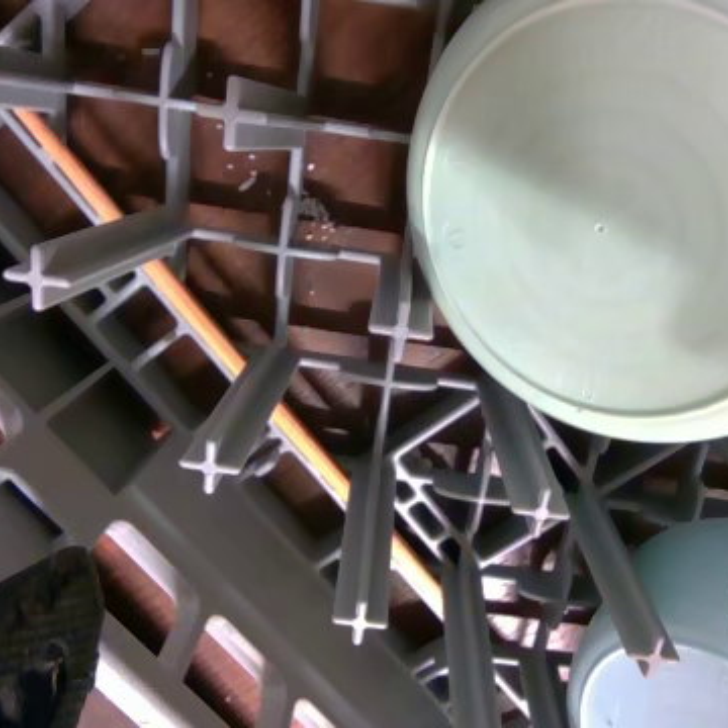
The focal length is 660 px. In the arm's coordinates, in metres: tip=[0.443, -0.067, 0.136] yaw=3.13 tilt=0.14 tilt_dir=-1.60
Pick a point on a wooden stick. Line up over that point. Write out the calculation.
Wooden stick: pixel (409, 567)
Spot straight below the gripper: (411, 354)
Gap right in the image: about 0.000 m
Gap up in the image: about -0.080 m
Image right, in the arm's axes = (cos(yaw), sin(yaw)) = (cos(3.13), sin(3.13)) = (-1.000, 0.012)
Image up, in the arm's axes = (-sin(yaw), cos(yaw)) = (-0.012, -1.000)
Move = gap right * image right + gap up * image up = 0.000 * (-1.000, 0.012) + (-0.080) * (-0.012, -1.000) = (0.001, 0.080) m
Target = tip + move = (0.443, -0.067) + (0.001, 0.080) = (0.444, 0.013) m
Length of the move = sqrt(0.001^2 + 0.080^2) = 0.080 m
Lined up already (within 0.02 m)? 0.080 >= 0.02, so no
